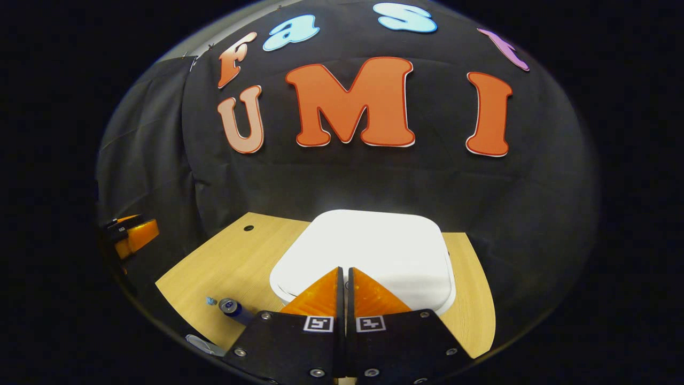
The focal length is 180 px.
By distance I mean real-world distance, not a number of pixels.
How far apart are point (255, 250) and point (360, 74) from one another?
79.3 cm

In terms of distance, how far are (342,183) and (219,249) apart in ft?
2.114

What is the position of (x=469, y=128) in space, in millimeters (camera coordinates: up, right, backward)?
(214, 346, -336)

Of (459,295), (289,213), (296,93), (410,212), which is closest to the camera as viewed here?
(459,295)

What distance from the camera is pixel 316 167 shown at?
0.579 m

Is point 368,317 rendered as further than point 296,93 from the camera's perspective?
No

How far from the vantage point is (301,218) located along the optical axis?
2.566ft

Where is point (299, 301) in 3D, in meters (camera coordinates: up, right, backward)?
(-0.075, -0.027, -0.086)

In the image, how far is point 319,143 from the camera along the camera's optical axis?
51.4 cm

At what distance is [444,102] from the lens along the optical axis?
1.056 feet

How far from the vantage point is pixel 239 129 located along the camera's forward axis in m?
0.579

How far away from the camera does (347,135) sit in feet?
1.529

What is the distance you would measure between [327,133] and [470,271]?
0.678m

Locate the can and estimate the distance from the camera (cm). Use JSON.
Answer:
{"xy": [231, 307], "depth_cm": 24.8}

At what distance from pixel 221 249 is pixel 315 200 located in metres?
0.514

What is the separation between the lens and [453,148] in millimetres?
388

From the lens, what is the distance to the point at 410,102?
1.162 ft

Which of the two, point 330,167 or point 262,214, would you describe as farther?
point 262,214
